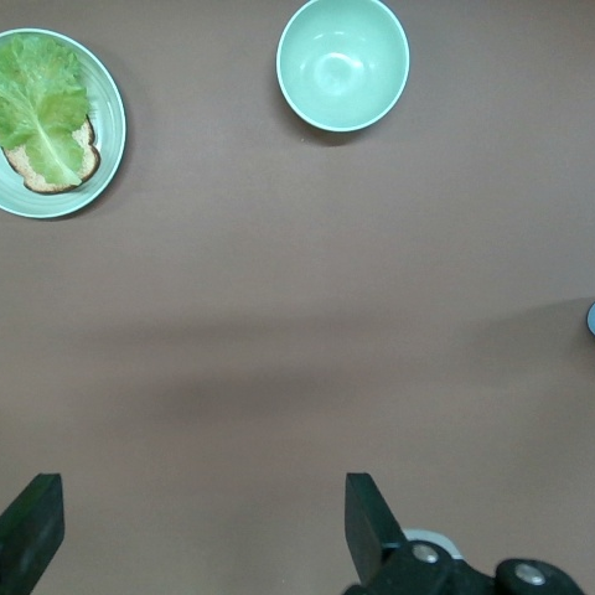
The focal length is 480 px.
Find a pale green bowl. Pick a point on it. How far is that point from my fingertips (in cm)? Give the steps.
Where the fingertips would meet: pixel (205, 484), depth ~ 16.4 cm
Pale green bowl: pixel (343, 63), depth ~ 51.6 cm
Ahead = object depth - fingertip depth = 51.6 - 16.4 = 35.2 cm
Right of the fingertips ~ 12.7 cm
Down from the fingertips ~ -32.1 cm
Total distance = sqrt(ahead**2 + right**2 + down**2) = sqrt(35.2**2 + 12.7**2 + (-32.1)**2) = 49.3 cm
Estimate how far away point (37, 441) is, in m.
0.613
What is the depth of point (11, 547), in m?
0.118
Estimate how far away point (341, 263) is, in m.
0.571
